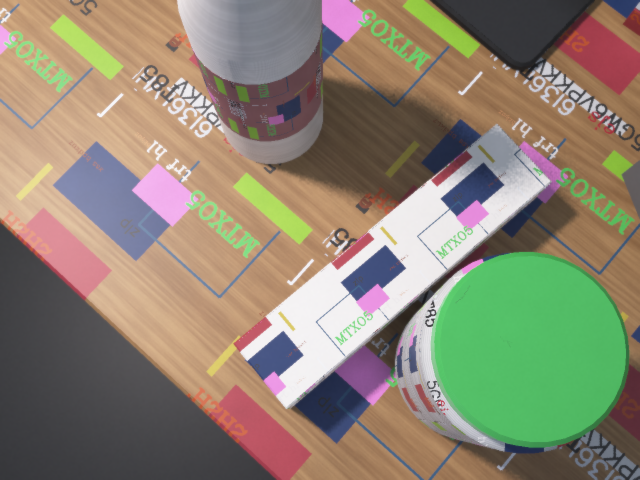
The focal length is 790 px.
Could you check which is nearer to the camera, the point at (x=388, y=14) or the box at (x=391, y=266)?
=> Going with the box at (x=391, y=266).
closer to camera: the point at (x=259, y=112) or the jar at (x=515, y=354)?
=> Closer: the jar at (x=515, y=354)
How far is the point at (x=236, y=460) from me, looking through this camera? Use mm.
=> It's roughly 1009 mm from the lens.
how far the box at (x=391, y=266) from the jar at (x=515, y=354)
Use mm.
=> Straight line: 122 mm.
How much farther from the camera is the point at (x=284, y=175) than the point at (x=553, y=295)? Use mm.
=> Around 160 mm deeper.
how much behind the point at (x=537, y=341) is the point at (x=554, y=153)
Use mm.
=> Around 165 mm, I think.
